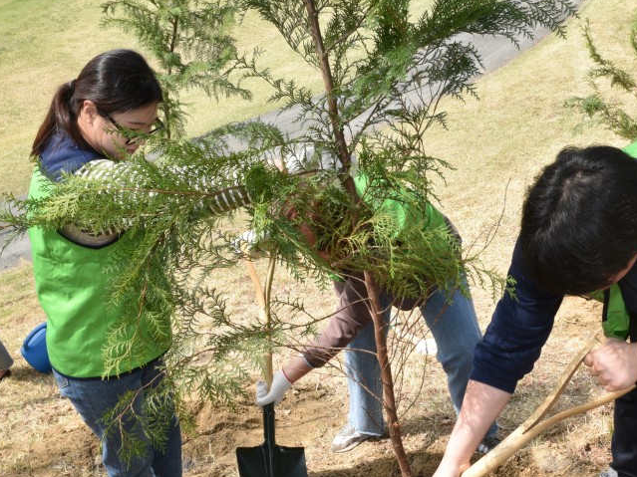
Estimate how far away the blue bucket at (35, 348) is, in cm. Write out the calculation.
Edge pixels: (40, 323), (46, 374)
True size ≈ 35.3 cm
Size in the image = √((46 − 40)² + (374 − 323)²) = 51 px
Focal length ≈ 730 px
Depth = focal length × true size ÷ size in the image = 730 × 35.3 ÷ 51 = 505.3 cm
